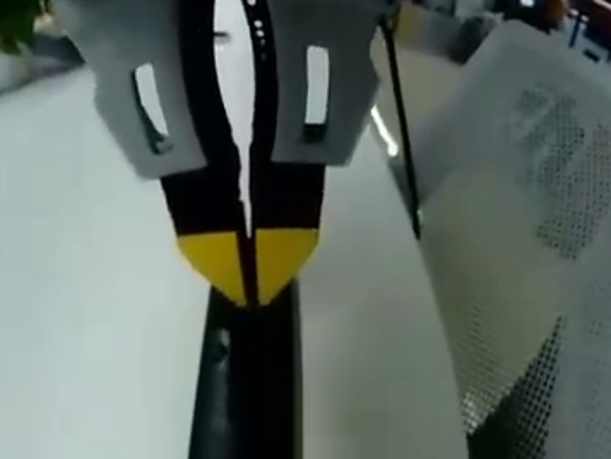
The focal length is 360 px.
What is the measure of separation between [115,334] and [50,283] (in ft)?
0.190

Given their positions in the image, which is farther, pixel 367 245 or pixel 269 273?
pixel 367 245

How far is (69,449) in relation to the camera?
0.100 meters

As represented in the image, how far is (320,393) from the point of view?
136 millimetres

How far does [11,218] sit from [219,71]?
31.9cm

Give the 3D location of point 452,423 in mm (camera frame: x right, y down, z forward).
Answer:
(67, 78, 131)

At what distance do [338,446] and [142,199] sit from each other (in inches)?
7.30

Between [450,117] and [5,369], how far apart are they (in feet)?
1.117

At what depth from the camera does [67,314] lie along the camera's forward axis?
148mm

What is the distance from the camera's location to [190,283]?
0.563 ft

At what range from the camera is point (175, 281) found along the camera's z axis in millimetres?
172

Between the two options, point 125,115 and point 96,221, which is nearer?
point 125,115

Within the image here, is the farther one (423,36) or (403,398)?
(423,36)

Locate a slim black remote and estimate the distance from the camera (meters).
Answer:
(240, 427), 0.105 meters

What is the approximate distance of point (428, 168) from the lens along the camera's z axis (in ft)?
0.943

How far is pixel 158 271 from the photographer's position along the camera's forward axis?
0.176 metres

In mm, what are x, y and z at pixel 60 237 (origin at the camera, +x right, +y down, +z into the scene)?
(-148, -1, 187)

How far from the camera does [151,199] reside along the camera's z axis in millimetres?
219
